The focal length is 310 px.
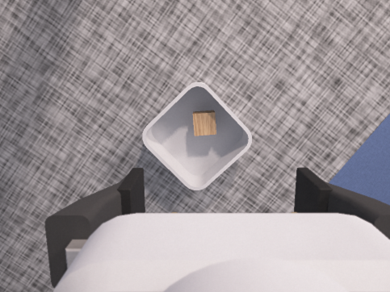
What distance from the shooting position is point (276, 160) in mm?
469

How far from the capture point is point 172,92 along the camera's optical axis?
17.64 inches

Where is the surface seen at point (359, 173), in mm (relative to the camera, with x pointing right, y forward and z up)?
(700, 1305, -117)

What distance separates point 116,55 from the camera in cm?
43.7

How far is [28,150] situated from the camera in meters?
0.470

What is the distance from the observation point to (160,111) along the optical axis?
45.4 cm

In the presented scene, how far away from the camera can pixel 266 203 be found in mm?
485

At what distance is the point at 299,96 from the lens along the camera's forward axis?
0.447 meters

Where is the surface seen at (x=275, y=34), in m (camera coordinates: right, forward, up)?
(0.113, 0.428, 0.159)

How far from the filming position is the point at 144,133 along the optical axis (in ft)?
1.338

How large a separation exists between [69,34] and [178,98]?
0.185 m

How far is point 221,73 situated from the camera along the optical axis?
1.446 feet

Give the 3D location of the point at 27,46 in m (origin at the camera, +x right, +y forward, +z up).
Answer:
(-0.238, 0.436, 0.143)
